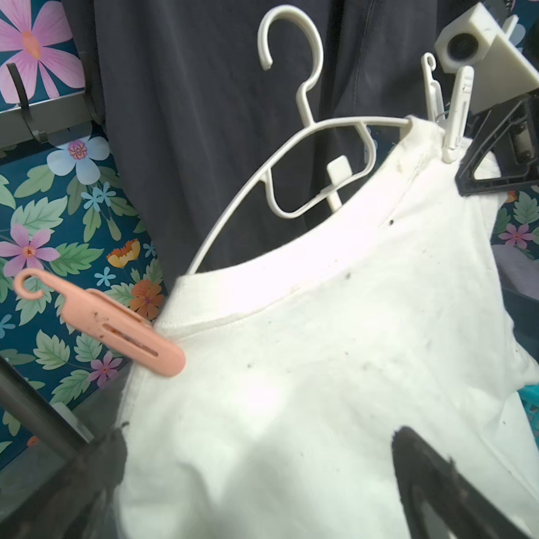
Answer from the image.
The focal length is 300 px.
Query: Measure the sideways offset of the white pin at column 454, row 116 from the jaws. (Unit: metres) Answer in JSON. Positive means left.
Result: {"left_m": -0.145}
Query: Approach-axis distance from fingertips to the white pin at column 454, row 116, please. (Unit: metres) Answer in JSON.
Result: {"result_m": 0.189}
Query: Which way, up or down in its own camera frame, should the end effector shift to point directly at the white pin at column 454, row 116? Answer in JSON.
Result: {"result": "up"}
